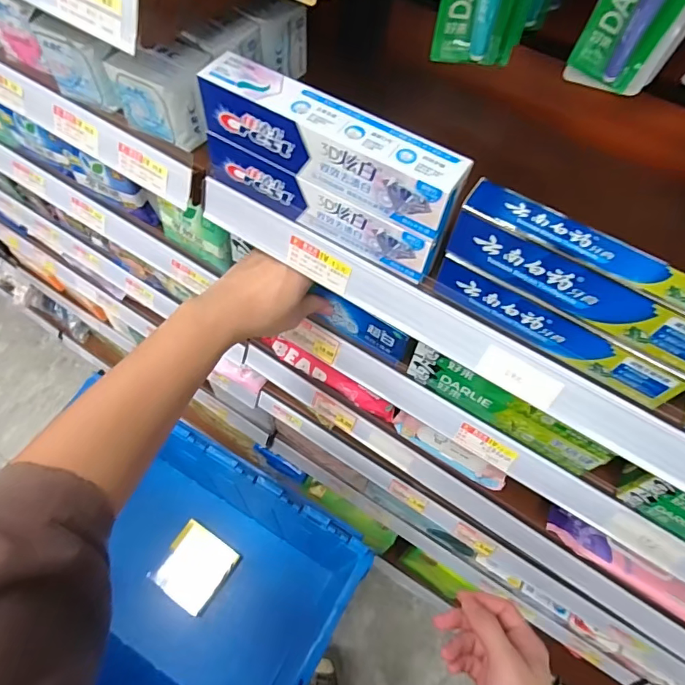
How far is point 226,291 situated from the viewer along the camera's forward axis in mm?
423

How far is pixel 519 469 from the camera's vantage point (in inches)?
19.42

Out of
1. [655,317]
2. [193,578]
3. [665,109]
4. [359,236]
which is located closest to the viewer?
[655,317]

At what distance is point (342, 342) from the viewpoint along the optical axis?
535 millimetres

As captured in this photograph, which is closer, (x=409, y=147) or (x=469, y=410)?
(x=409, y=147)

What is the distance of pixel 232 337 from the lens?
0.42 meters

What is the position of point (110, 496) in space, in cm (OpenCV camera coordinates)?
(-17.5, 11.7, 35.4)

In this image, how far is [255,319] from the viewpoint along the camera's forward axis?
43.0 centimetres

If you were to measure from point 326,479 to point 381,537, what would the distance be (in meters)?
0.20

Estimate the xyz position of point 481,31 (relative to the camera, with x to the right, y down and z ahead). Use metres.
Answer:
(0.084, -0.187, 0.285)

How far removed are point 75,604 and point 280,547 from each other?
823mm

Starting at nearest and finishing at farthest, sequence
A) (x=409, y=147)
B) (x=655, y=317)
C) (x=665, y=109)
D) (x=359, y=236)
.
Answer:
(x=655, y=317) → (x=409, y=147) → (x=359, y=236) → (x=665, y=109)

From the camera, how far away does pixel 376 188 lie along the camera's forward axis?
0.34m

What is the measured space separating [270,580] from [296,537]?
10.9 centimetres

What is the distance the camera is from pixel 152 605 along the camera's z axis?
3.304 ft

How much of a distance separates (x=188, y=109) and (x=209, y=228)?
0.14m

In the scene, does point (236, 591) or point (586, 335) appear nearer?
point (586, 335)

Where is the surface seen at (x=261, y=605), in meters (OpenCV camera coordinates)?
(-0.179, 0.581, 1.032)

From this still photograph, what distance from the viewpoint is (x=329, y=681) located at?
4.365ft

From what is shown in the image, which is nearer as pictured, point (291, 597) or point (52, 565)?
point (52, 565)

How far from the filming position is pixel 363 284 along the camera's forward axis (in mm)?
409

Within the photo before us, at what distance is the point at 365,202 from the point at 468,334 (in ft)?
0.44

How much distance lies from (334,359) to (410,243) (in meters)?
0.22
